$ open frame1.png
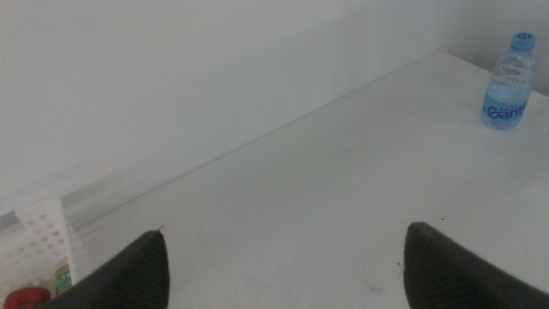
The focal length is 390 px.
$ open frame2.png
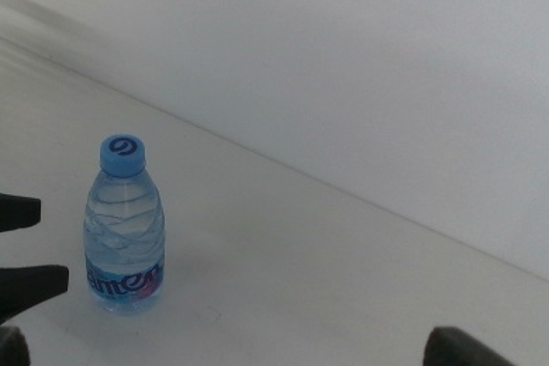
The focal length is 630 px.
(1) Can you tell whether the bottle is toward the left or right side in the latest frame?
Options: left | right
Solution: left
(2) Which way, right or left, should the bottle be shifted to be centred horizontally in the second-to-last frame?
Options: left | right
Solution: left
